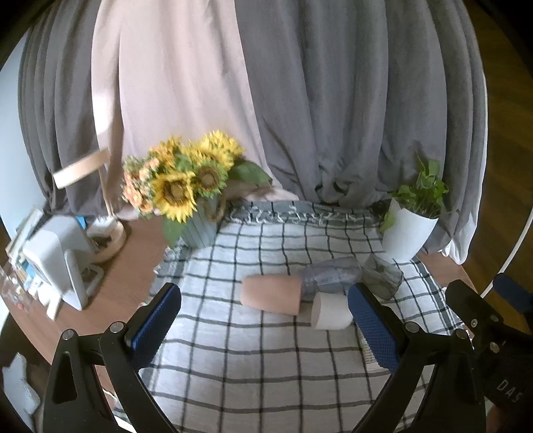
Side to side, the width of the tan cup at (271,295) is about 6.9 centimeters.
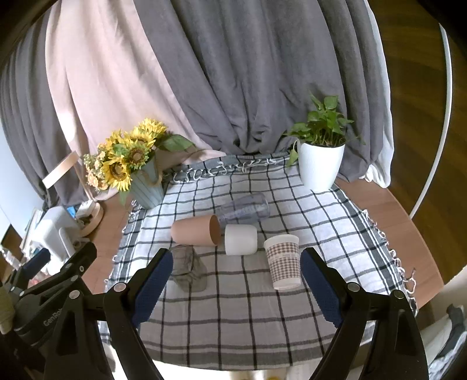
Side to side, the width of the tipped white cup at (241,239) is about 6.7 centimeters.
